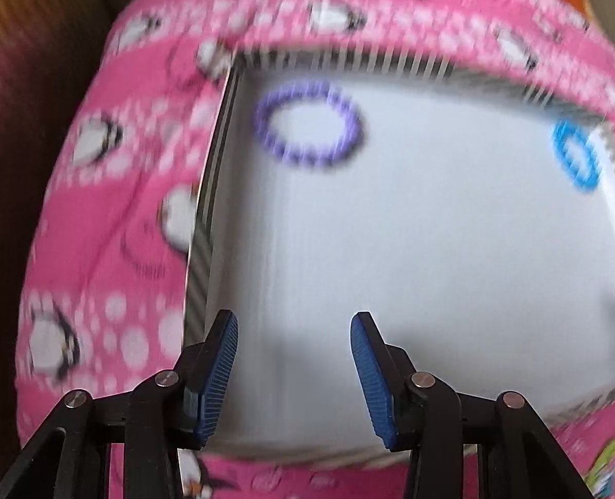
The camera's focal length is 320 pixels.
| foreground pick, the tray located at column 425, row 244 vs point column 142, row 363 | point column 142, row 363 |
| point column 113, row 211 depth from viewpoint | 16.5 cm |
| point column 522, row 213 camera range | 17.5 cm |
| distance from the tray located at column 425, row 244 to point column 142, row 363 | 16.6 cm |
